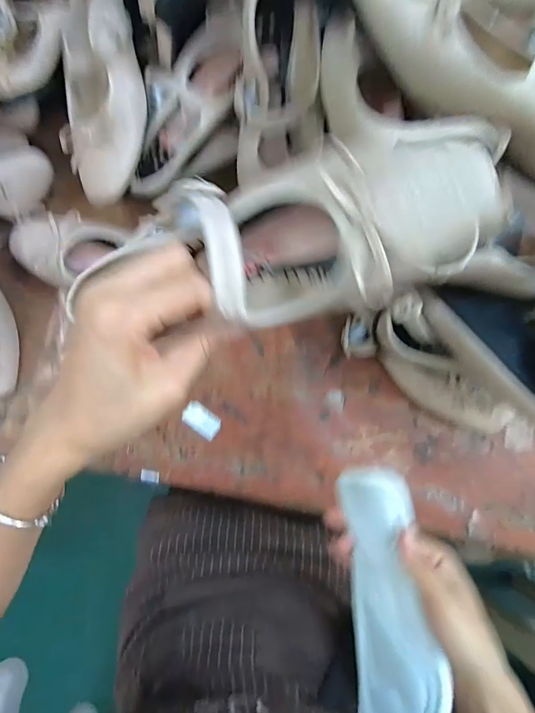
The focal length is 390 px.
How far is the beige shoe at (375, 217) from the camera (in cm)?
20.3
